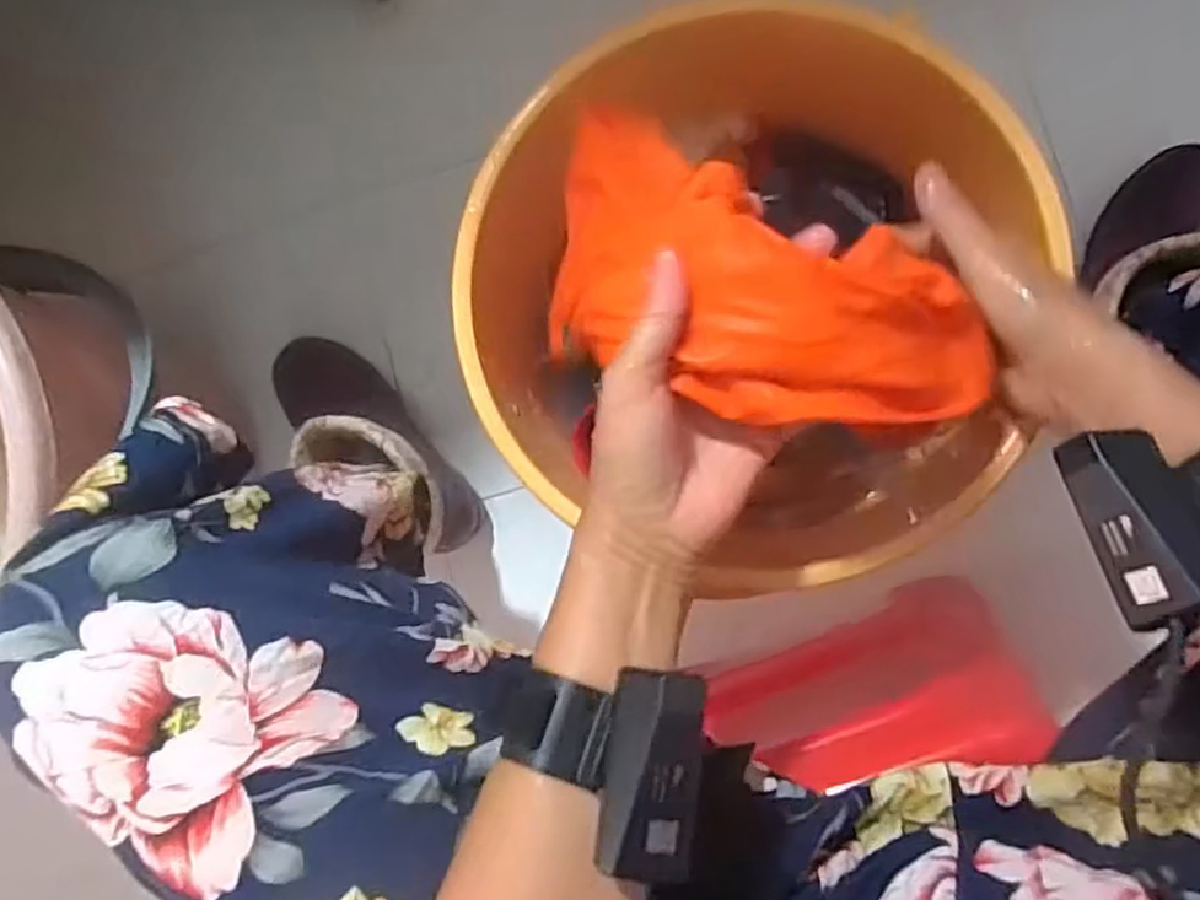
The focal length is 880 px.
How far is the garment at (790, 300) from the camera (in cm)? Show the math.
Endpoints: (566, 224), (997, 381)
True size ~ 20.4 cm
Size in the image = sqrt((997 - 566)**2 + (381 - 224)**2) = 459 px
Depth = focal length * true size / size in the image = 880 * 20.4 / 459 = 39.1 cm
